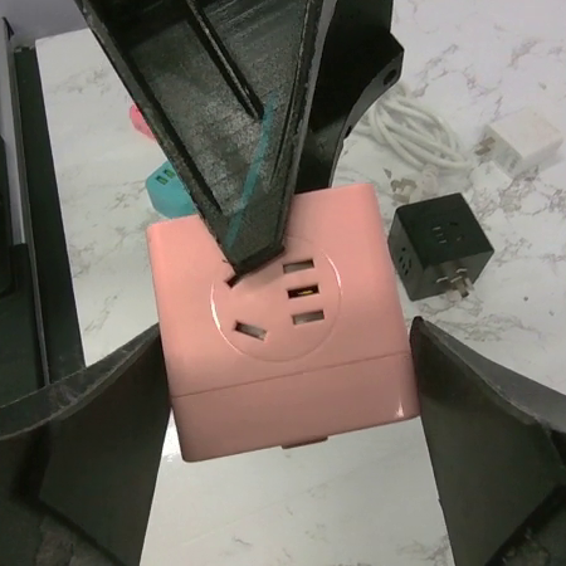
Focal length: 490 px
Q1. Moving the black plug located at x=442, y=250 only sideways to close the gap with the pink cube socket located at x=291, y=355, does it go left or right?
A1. left

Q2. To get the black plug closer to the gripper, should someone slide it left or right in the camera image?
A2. left

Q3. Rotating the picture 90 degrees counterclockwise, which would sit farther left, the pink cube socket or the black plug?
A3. the black plug

